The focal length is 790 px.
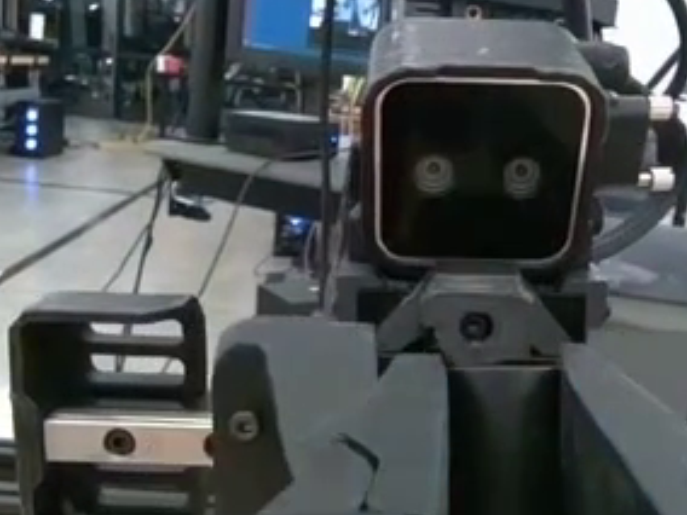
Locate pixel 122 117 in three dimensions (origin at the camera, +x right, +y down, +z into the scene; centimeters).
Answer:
(-151.5, -97.8, 562.1)

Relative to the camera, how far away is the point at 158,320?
16.1 centimetres

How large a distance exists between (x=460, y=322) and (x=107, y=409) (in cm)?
7.6

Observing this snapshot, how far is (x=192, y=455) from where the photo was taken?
0.529 feet

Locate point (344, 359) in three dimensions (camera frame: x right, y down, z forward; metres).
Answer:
(0.001, 0.018, 0.138)

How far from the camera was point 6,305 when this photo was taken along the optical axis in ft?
10.35

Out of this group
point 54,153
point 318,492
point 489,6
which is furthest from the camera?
point 54,153

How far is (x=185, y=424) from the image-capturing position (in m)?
0.16

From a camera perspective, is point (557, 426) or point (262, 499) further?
point (262, 499)

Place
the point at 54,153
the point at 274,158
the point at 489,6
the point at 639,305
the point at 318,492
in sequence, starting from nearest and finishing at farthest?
the point at 318,492 → the point at 489,6 → the point at 639,305 → the point at 274,158 → the point at 54,153

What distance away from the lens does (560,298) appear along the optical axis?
0.16m

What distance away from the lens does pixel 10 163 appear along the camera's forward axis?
555.2cm

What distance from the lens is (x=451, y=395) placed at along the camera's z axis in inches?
3.42

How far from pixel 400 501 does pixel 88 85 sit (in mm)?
5869

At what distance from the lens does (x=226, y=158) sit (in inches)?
40.35

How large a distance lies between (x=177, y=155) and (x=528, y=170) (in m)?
0.93

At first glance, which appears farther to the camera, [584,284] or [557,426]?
[584,284]

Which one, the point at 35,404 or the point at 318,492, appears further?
the point at 35,404

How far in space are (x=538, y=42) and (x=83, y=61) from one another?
5.78 meters

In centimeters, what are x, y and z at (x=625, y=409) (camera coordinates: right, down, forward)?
(3.0, 1.6, 8.0)

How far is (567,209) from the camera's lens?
0.16 metres

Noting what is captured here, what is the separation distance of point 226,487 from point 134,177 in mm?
5407

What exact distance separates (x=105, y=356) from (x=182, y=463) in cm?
3.0
